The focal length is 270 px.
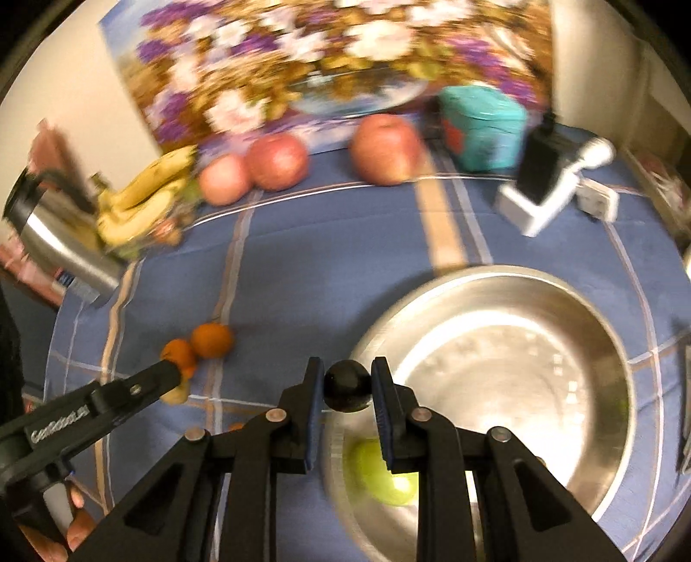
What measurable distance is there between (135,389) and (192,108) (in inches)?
13.86

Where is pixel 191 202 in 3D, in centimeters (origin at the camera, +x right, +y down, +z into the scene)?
(-20.5, -12.6, 29.7)

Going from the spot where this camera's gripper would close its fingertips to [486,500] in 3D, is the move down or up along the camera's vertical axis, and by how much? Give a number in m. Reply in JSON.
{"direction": "down", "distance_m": 0.023}

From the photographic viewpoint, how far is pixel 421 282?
0.203 m

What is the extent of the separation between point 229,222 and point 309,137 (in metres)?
0.153

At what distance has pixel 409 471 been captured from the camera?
2.64 inches

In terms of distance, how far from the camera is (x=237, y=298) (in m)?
0.242

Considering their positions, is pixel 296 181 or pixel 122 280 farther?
pixel 122 280

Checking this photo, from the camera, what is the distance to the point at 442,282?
0.171 meters

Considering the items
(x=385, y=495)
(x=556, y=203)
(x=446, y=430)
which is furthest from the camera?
(x=556, y=203)

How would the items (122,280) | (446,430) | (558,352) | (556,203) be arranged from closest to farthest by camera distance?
(446,430) < (558,352) < (556,203) < (122,280)

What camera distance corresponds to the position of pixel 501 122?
186 millimetres

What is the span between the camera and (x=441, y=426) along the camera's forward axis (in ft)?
0.234

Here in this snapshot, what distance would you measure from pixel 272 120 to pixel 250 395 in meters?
0.321

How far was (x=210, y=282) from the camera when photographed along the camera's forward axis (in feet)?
0.852

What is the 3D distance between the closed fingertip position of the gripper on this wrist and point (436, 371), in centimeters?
8.2

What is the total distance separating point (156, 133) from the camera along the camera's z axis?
26.7cm

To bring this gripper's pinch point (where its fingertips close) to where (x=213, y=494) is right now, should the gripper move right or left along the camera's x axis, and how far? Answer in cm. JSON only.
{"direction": "left", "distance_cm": 3.9}

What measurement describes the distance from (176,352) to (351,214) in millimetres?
213

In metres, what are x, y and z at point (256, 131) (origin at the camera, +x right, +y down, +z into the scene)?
(-0.119, -0.222, 0.291)

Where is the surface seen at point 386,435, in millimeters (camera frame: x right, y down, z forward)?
(13, 44, 76)

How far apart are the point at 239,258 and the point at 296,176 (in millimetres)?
114

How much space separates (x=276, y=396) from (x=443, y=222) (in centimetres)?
20.9

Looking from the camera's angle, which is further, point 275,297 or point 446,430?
point 275,297

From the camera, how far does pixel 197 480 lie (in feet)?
0.157

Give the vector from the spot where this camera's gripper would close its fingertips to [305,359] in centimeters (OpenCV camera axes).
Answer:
(-3.1, 1.2, 7.2)

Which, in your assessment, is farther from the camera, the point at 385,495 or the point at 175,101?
the point at 175,101
